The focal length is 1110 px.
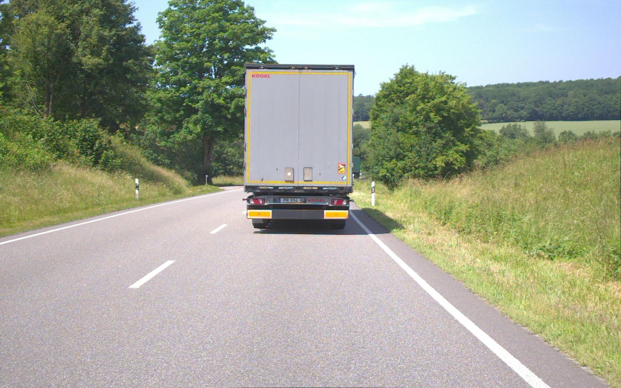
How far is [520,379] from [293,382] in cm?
165

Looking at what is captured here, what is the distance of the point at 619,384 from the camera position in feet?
25.3

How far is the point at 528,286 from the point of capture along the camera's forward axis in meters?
14.1

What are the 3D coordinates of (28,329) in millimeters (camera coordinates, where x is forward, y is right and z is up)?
(10550, -2665, -1316)

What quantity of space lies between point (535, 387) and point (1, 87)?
146ft

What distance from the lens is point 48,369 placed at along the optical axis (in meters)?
8.40

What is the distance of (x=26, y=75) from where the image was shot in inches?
2362

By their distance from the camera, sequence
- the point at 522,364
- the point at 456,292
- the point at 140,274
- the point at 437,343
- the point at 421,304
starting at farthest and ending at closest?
the point at 140,274 > the point at 456,292 > the point at 421,304 > the point at 437,343 > the point at 522,364

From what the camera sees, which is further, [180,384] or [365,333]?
[365,333]

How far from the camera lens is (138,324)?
10.8 metres

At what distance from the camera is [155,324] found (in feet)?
35.5

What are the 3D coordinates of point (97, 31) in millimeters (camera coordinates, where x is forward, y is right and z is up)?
(63818, -12167, 9089)

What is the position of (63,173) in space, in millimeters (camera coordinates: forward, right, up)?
(48877, -10821, 741)

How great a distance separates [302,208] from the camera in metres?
26.5

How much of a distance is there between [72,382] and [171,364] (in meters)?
1.02

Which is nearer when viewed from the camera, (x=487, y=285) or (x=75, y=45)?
(x=487, y=285)

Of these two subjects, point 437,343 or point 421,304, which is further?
point 421,304

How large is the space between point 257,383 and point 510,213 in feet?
59.0

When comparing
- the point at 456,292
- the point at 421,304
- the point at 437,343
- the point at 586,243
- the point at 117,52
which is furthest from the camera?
the point at 117,52

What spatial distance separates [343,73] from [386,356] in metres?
16.2

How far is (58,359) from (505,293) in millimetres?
6197

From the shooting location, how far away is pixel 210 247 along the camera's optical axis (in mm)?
21377

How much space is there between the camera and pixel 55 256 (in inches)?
736
